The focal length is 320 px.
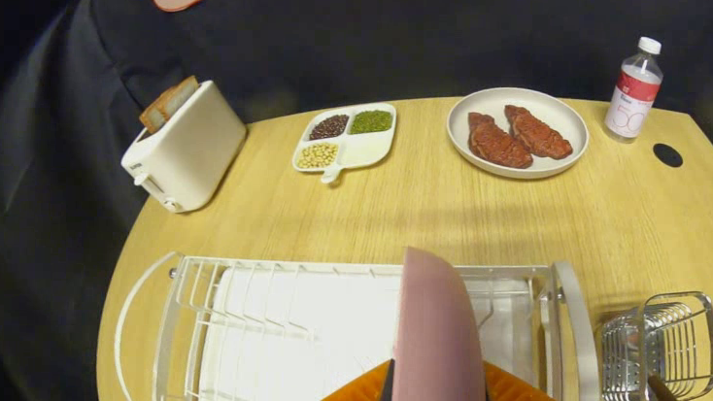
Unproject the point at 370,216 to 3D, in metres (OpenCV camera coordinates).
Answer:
(0.015, 0.019, 0.351)

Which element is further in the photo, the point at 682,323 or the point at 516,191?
the point at 516,191

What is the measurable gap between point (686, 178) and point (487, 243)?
31.8cm

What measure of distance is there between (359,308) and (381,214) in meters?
0.123

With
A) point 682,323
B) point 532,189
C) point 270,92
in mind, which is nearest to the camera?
point 682,323

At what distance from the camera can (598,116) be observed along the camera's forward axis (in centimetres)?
36.6

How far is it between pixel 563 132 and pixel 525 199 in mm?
147

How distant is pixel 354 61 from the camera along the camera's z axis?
0.542 m

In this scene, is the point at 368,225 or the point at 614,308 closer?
the point at 614,308

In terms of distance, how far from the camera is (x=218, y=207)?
0.450 meters

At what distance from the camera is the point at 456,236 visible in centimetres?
30.1

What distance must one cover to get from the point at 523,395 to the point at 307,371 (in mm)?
222

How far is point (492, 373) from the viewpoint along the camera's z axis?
0.337ft

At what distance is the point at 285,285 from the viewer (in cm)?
31.6

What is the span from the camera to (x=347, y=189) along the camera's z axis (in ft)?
1.278

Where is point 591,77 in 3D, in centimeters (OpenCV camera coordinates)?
(38.5, -27.1, 40.7)

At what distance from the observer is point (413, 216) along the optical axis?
1.097 feet

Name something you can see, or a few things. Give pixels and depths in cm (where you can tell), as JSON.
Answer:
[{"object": "small wire basket", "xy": [667, 347]}, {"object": "wooden table", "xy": [424, 214], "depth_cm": 33.1}, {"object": "small bottle", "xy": [634, 90], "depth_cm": 25.5}, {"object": "white wire dish rack", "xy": [258, 340]}, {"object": "pink plate", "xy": [433, 380], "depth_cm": 8.5}, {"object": "white toaster", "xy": [186, 151], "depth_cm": 40.7}]
